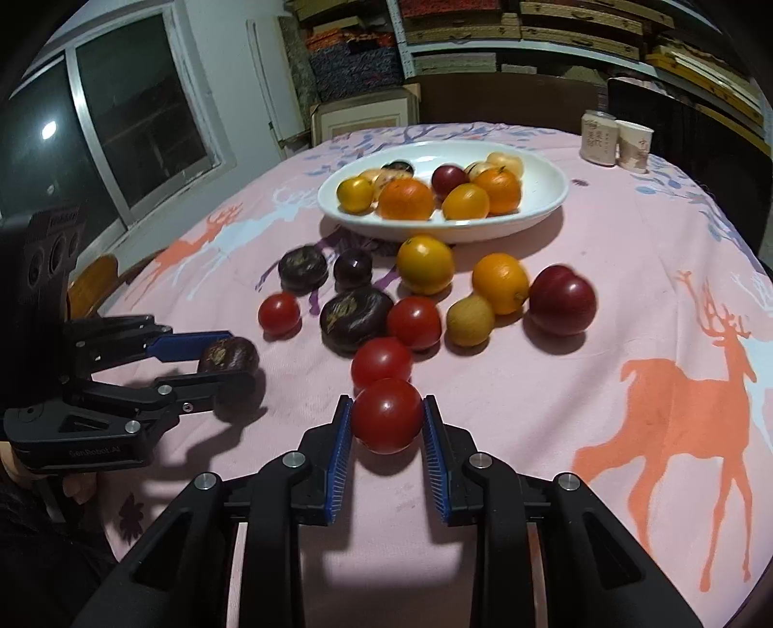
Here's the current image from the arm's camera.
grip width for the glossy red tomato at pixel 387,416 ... 2.8 cm.
